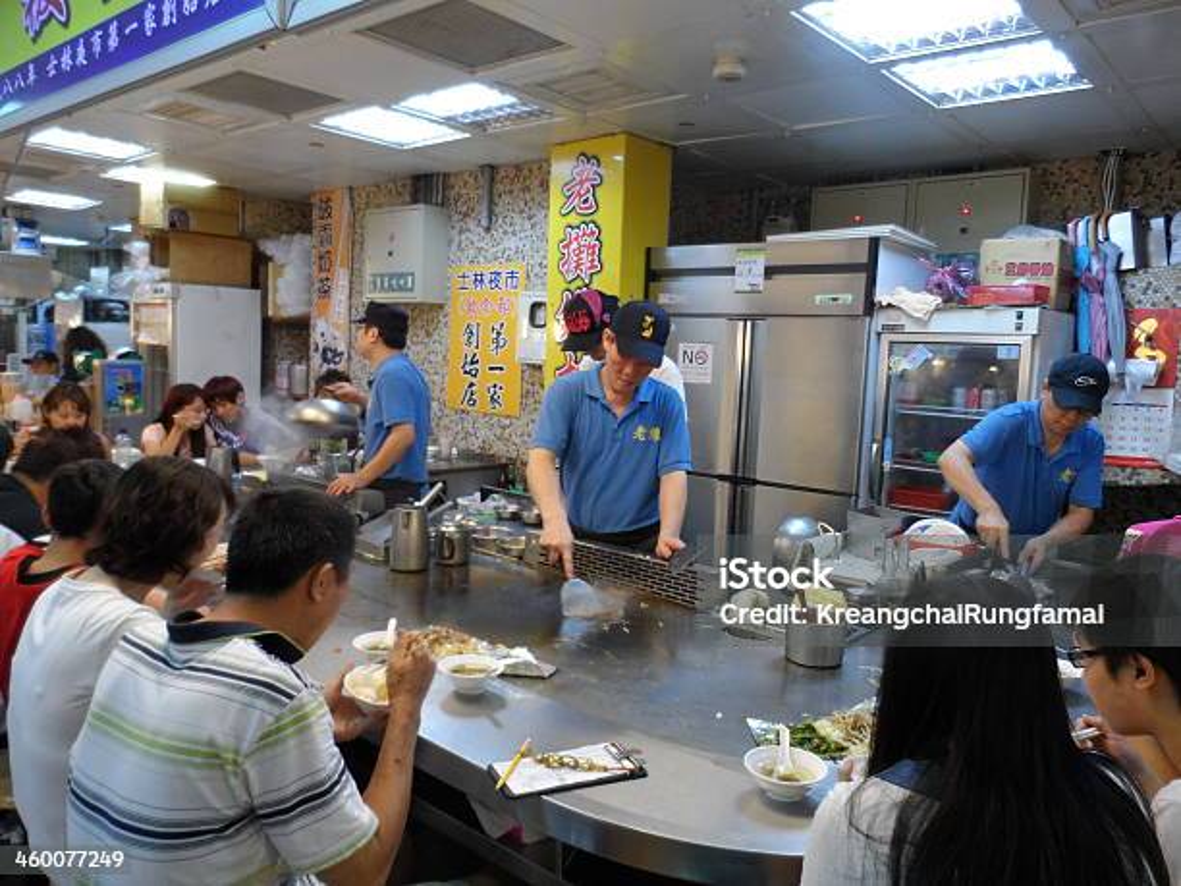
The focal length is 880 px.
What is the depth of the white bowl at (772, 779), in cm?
147.9
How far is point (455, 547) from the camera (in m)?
2.852
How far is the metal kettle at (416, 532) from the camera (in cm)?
280.1
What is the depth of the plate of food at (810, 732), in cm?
166.3
